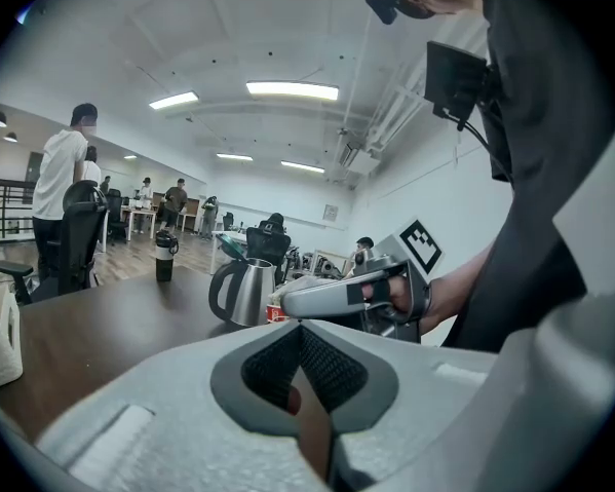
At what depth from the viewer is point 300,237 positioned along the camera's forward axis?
5.055m

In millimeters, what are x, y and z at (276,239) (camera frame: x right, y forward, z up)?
(-343, 1705, 69)

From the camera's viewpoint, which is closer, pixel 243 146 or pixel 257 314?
pixel 257 314

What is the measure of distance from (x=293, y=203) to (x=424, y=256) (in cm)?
504.3

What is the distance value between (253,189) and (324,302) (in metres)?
5.375

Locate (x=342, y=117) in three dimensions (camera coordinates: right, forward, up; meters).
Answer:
(0.704, 2.501, 2.511)

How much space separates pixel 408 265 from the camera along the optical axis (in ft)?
0.450

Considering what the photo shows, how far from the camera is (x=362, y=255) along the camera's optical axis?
20.5 centimetres

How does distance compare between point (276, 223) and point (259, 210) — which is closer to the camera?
point (276, 223)

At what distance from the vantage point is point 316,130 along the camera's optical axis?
309.4 centimetres

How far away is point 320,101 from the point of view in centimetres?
218.8

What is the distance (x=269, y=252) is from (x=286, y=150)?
3789mm

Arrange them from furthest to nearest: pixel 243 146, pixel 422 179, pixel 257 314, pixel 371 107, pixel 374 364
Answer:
pixel 243 146 > pixel 371 107 > pixel 422 179 > pixel 257 314 > pixel 374 364

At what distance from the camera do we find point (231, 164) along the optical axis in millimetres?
4712

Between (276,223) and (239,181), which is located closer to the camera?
(276,223)

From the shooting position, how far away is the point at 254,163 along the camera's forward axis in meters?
4.756

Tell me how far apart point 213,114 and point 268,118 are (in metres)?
1.433

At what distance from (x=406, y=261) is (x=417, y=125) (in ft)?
9.747

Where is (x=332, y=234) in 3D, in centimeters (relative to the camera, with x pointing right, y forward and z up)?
(81.3, 508.1, 37.3)

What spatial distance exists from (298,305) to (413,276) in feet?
0.373

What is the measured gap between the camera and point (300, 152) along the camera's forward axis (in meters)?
4.182

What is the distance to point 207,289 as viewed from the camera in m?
0.585

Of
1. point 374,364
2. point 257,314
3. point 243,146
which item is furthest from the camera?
point 243,146
